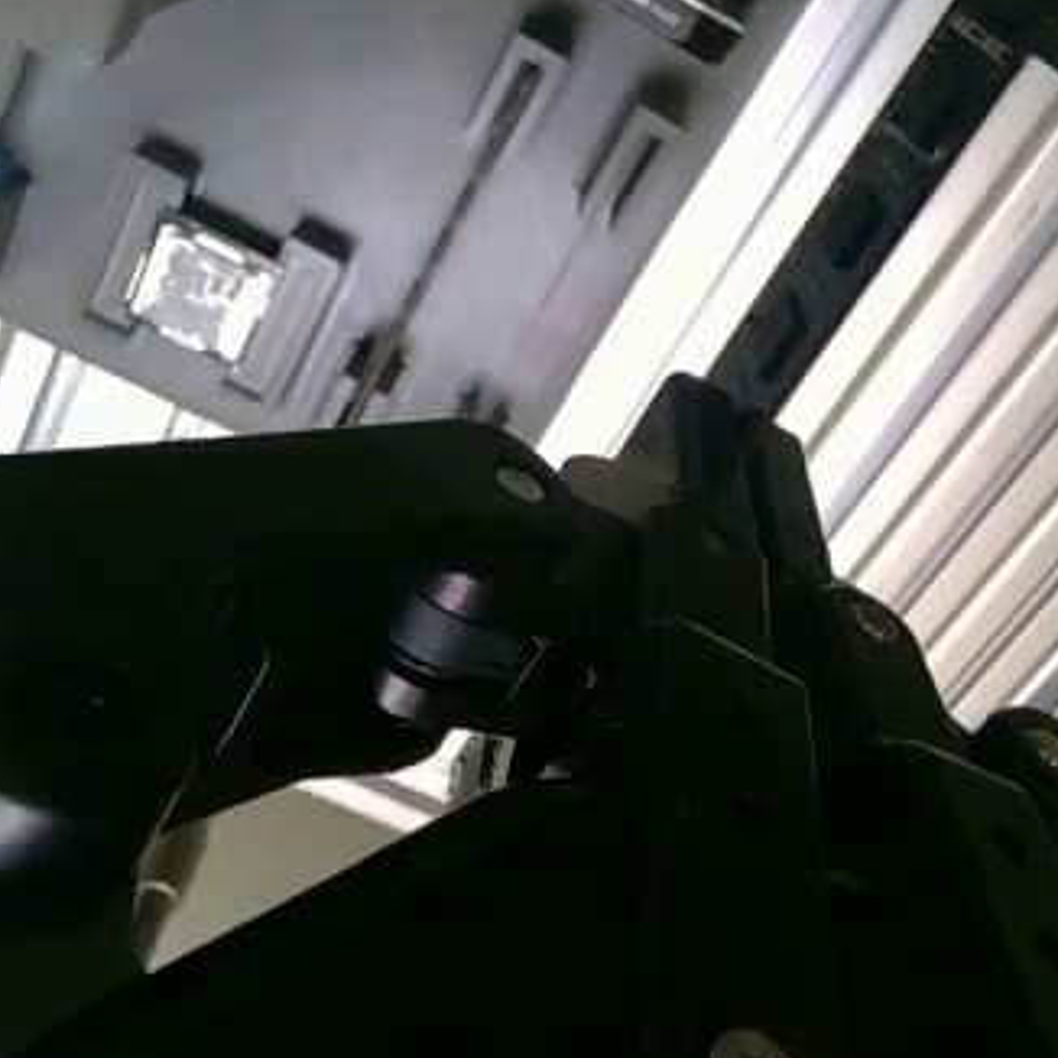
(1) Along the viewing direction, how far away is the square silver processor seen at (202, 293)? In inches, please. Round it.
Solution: 14
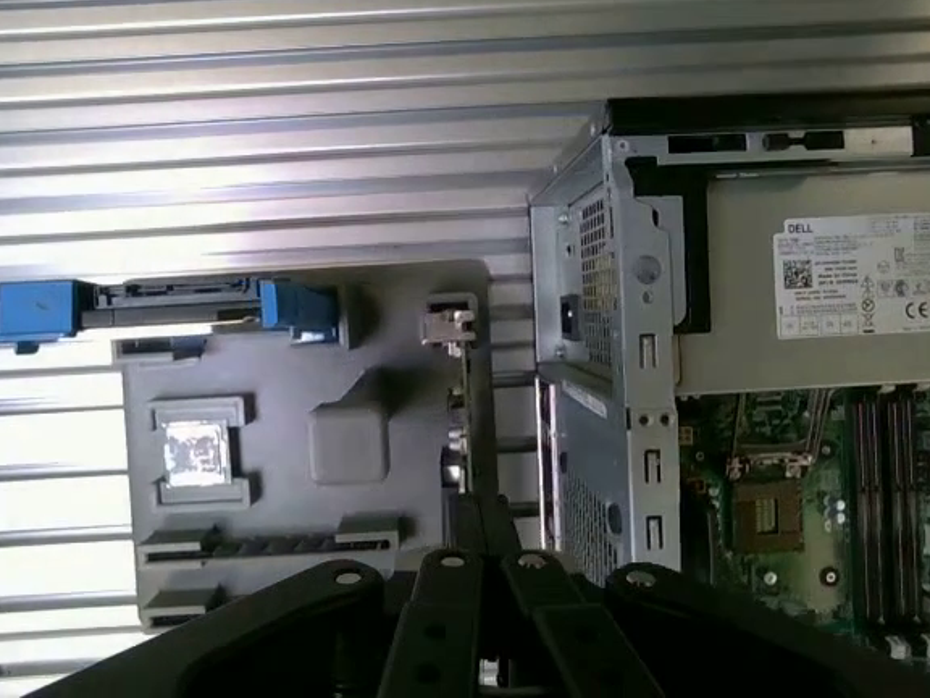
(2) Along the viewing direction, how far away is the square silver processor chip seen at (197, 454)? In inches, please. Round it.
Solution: 14
